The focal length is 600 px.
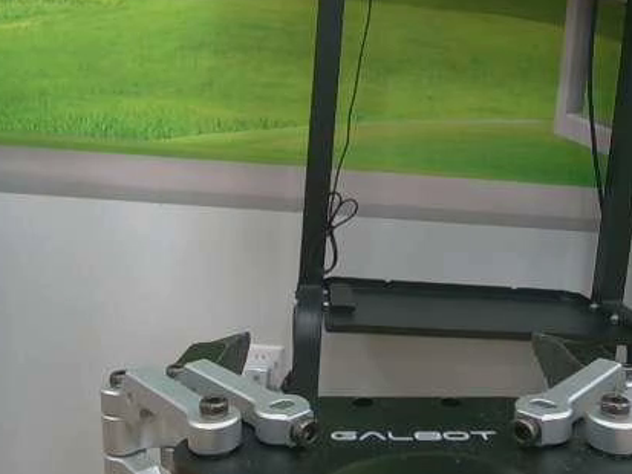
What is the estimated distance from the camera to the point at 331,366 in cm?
115.4

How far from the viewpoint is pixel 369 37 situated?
3.461ft

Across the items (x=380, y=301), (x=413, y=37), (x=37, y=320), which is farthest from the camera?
(x=37, y=320)

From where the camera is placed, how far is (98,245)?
1137 millimetres

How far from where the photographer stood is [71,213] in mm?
1128

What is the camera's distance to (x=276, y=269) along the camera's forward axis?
1.14 metres

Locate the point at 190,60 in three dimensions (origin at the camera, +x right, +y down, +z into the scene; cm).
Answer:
(-22.3, -31.6, 107.3)

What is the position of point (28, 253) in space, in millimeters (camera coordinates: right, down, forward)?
(-527, 28, 1144)

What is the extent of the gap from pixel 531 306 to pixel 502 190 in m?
0.24

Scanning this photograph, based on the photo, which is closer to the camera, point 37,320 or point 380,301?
point 380,301

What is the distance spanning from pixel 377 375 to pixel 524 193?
1.468ft

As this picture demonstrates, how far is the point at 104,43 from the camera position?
1.07 m

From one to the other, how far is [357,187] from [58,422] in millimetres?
729

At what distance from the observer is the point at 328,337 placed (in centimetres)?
115.3

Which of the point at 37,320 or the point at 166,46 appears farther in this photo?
the point at 37,320

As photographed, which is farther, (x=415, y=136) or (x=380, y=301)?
(x=415, y=136)

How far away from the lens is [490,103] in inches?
42.09

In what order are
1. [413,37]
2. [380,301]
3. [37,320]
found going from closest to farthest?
[380,301], [413,37], [37,320]

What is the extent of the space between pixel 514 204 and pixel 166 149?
65.2 cm

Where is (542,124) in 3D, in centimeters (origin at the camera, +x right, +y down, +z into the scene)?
(42.0, -20.9, 107.3)

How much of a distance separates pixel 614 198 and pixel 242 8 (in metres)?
0.73

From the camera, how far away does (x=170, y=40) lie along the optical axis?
1.07 meters

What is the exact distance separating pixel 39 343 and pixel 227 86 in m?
0.60
